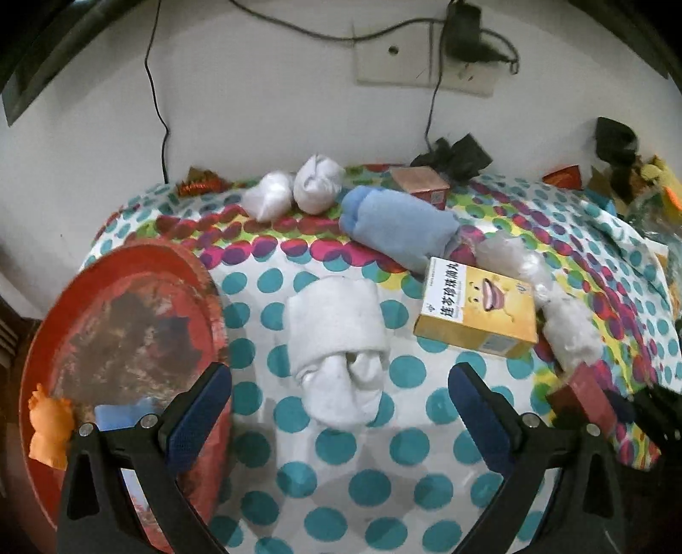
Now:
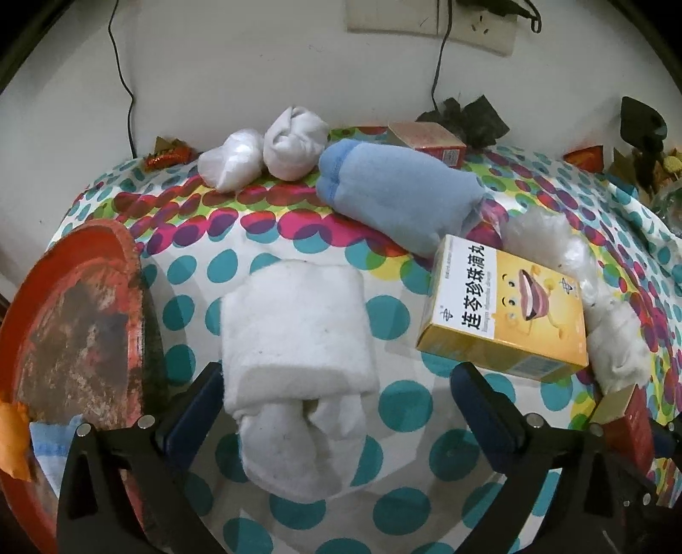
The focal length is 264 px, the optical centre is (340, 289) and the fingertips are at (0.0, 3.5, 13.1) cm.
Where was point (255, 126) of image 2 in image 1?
[284, 168]
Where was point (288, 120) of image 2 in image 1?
[314, 167]
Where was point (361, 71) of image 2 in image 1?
[367, 119]
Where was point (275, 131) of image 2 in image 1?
[305, 175]
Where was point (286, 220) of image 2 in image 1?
[316, 246]
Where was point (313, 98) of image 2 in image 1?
[328, 141]
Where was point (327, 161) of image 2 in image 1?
[348, 203]
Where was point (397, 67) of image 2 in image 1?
[396, 114]
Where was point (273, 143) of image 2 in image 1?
[304, 186]
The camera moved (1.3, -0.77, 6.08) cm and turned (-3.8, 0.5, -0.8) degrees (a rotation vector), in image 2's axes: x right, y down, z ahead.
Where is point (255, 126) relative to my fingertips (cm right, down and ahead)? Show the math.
Same point in image 1: (284, 168)
Lens distortion: too large to triangulate
Depth by eye ≈ 24.2 cm
Right of the camera ≈ -9.5 cm
Down from the camera ≈ -18.2 cm
Offset = (right, down, depth) − fingertips = (-9.5, -18.2, 24.2) − (0.0, 3.5, 13.1) = (-9.5, -21.7, 11.1) cm
Is that point where the fingertips would close? no
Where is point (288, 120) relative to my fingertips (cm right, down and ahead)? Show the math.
Same point in image 1: (314, 167)
Lens distortion: too large to triangulate
Depth by eye ≈ 16.2 cm
Right of the camera ≈ -3.8 cm
Down from the camera ≈ -12.4 cm
Offset = (right, down, depth) − fingertips = (-3.8, -12.4, 16.2) − (0.0, 3.5, 13.1) = (-3.8, -15.9, 3.1) cm
Is that point where the fingertips would close? no
